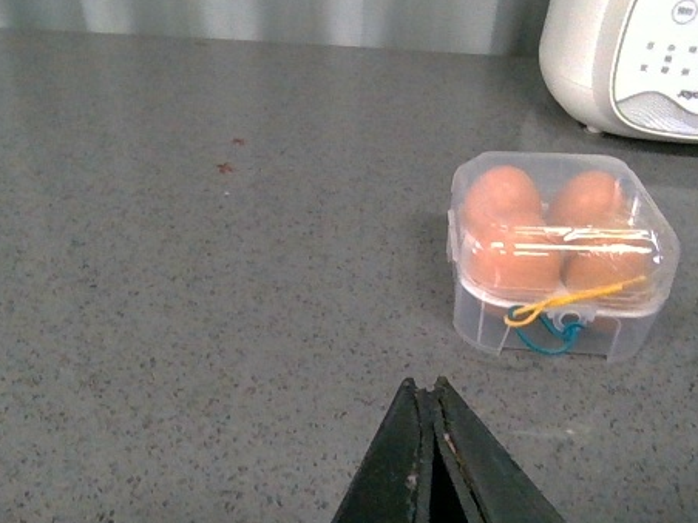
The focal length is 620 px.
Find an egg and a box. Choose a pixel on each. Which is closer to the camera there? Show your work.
Egg: pixel (593, 199), depth ~ 31.3 cm
Box: pixel (562, 247), depth ~ 27.8 cm
Compare the depths: 27.8 < 31.3
Answer: box
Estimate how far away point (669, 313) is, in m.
0.332
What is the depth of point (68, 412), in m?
0.256
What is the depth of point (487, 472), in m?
0.076
